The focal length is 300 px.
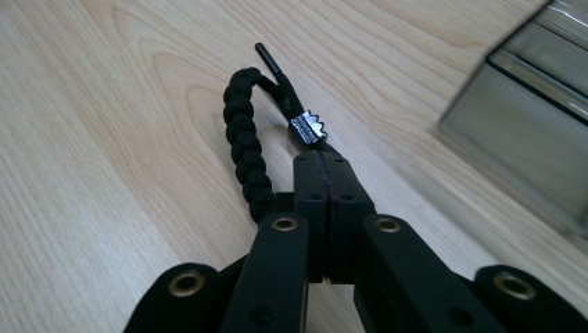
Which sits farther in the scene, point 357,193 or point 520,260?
point 520,260

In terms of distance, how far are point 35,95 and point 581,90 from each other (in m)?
0.26

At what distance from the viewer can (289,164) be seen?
0.12m

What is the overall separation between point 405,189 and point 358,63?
2.69 inches

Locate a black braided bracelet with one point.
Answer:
(243,139)

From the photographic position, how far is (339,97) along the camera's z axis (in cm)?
13.9

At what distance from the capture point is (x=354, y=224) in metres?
0.07

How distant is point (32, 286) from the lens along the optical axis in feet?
0.33

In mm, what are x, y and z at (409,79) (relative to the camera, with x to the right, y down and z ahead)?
(56, -42, 144)

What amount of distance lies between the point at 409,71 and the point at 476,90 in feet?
0.10

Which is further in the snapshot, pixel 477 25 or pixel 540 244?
pixel 477 25

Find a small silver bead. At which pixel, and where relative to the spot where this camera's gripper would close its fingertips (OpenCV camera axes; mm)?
(309, 128), offset (-3, -20, -7)

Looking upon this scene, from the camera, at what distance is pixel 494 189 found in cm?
11.9

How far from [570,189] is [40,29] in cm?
25.7

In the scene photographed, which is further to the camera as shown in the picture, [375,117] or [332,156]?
[375,117]

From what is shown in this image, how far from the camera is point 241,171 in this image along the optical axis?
0.312 feet

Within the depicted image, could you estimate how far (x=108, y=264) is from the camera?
104 mm

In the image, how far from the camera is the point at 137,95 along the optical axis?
0.14 m

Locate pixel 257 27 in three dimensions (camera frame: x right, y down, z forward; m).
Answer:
(-0.019, -0.074, 0.160)
